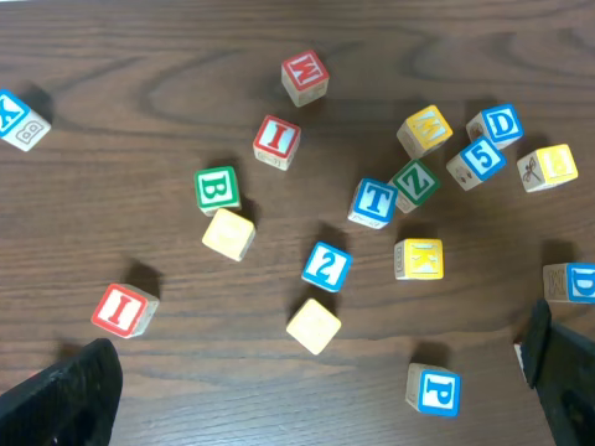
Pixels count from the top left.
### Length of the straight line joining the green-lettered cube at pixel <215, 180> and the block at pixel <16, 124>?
158 mm

